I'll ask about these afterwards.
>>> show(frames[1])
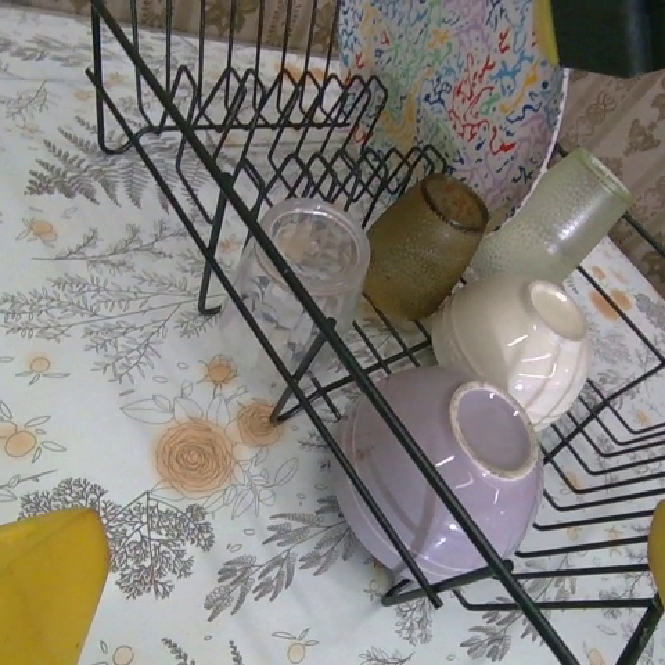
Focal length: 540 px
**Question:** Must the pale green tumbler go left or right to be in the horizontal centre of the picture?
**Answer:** left

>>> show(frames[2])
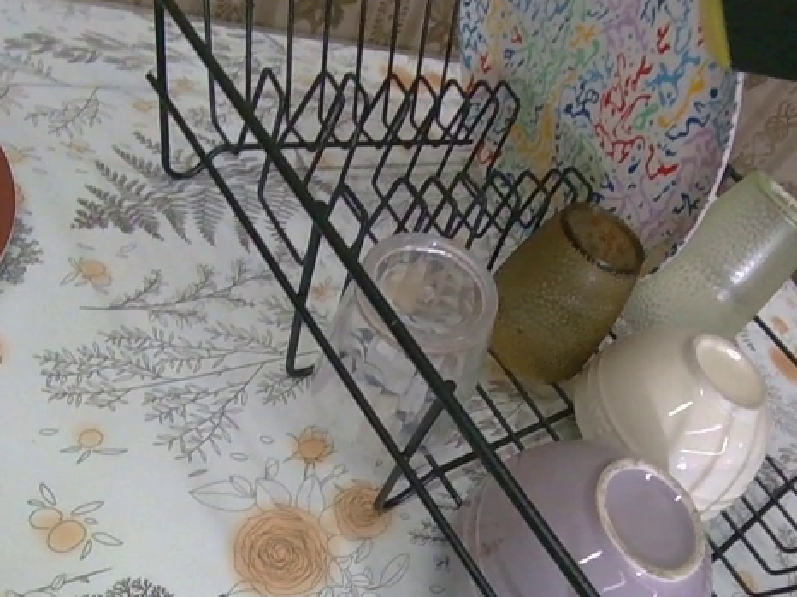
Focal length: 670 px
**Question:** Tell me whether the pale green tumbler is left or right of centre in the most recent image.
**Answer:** right

